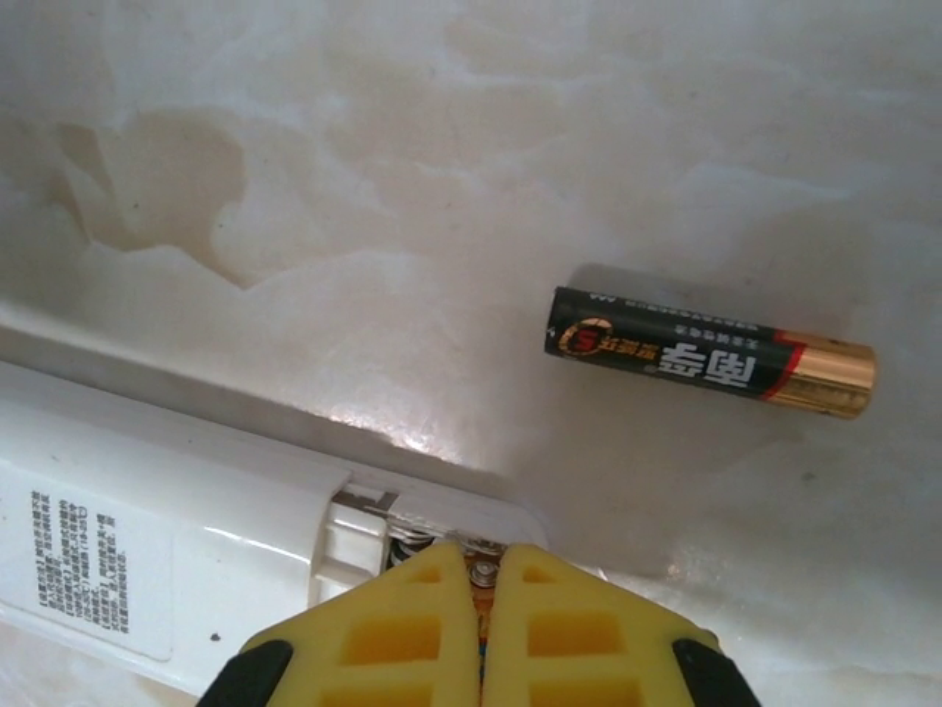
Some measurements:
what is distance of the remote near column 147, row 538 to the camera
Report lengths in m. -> 0.100
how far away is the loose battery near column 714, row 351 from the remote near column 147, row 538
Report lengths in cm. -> 9.7
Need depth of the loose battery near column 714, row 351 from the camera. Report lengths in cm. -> 7.6
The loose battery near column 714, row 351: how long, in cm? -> 4.2
